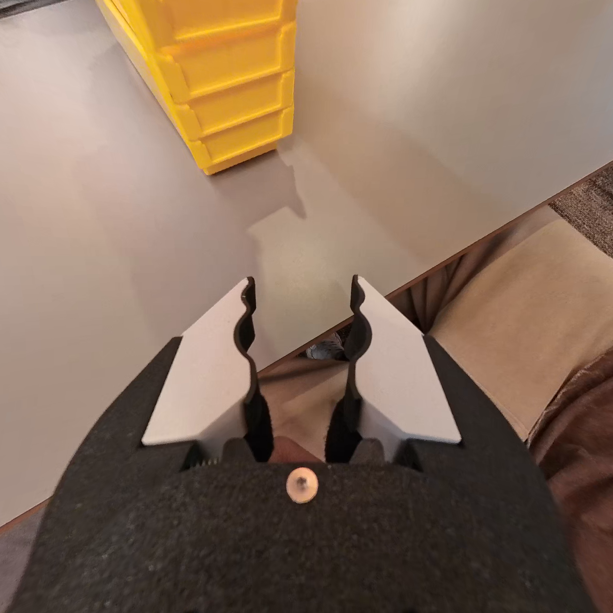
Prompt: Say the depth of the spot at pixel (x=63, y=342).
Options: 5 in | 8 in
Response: 8 in

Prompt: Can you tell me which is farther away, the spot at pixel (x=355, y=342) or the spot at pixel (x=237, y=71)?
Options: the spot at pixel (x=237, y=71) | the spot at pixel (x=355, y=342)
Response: the spot at pixel (x=237, y=71)

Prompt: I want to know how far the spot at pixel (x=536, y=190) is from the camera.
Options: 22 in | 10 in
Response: 10 in

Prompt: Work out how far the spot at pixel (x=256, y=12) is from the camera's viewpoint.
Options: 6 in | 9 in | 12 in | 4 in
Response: 6 in

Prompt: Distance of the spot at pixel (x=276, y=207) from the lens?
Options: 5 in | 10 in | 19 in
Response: 10 in

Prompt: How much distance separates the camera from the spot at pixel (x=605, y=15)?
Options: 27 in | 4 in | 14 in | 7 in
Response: 14 in

